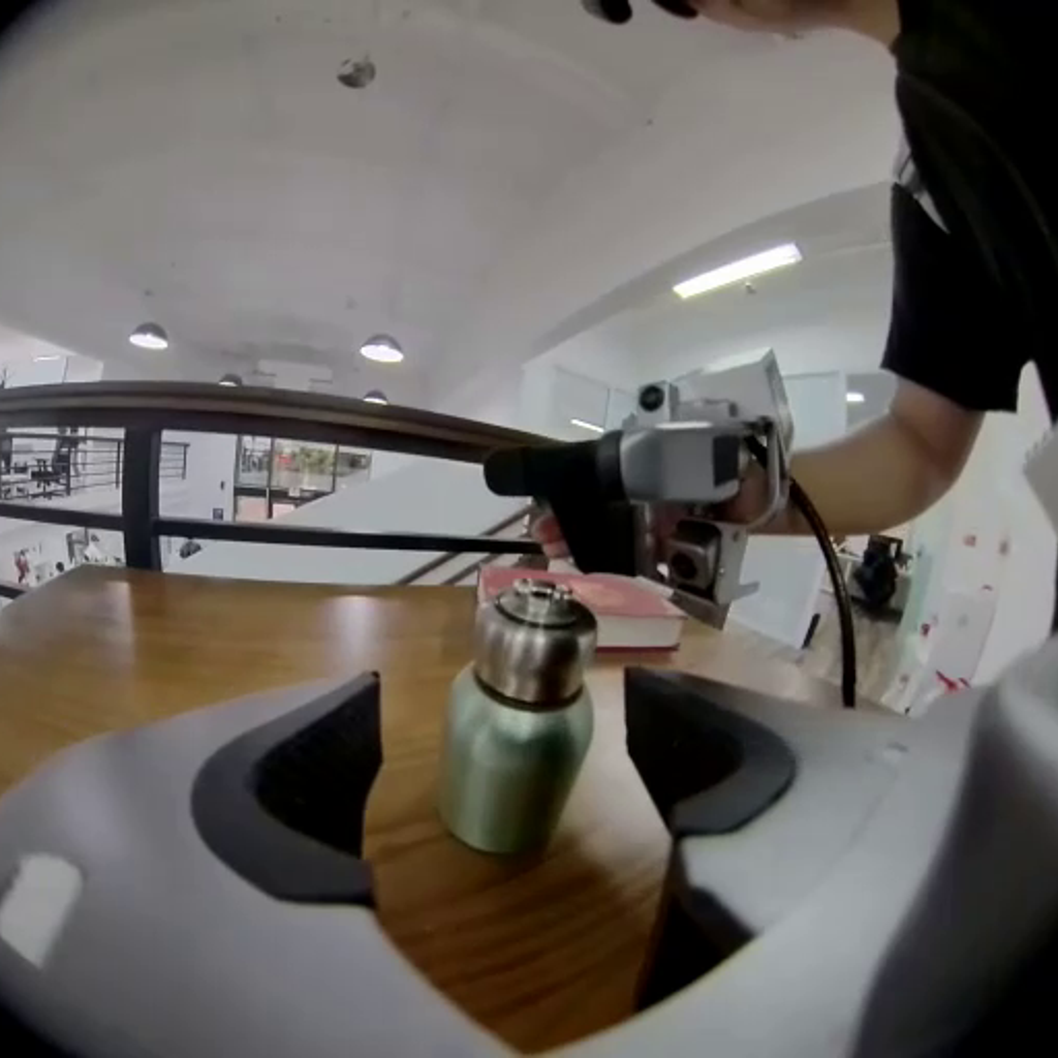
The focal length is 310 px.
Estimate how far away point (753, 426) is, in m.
0.134
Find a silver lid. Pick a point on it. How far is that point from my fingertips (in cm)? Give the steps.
Where the fingertips would meet: pixel (525, 669), depth: about 11.0 cm
Silver lid: pixel (532, 637), depth: about 11.0 cm
Ahead = object depth - fingertip depth = 11.0 - 11.0 = 0.0 cm
Right of the fingertips: about 0.2 cm
Down from the fingertips: about -1.3 cm
Straight-line distance = sqrt(ahead^2 + right^2 + down^2) = sqrt(0.0^2 + 0.2^2 + (-1.3)^2) = 1.3 cm
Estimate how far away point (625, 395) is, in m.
3.855
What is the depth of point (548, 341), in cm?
237.9
